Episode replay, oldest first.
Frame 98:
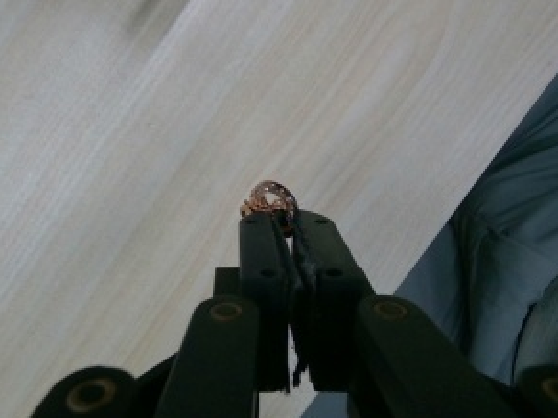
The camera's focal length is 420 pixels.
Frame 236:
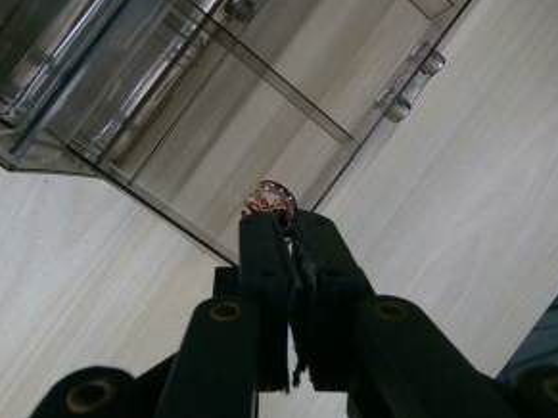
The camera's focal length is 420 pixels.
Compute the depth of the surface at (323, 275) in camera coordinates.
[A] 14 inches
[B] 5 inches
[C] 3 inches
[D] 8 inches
[C]
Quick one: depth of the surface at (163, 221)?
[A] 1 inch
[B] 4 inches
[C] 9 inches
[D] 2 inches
[C]
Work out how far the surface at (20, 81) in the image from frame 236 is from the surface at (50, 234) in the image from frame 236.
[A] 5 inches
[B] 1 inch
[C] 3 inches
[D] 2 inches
[C]
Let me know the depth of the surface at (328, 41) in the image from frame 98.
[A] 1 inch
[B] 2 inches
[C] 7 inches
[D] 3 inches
[C]
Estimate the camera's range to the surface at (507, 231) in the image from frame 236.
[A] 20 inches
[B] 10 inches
[B]
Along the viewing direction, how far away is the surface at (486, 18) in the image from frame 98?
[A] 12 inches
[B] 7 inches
[B]
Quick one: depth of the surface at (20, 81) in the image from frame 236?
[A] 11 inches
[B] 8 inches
[B]
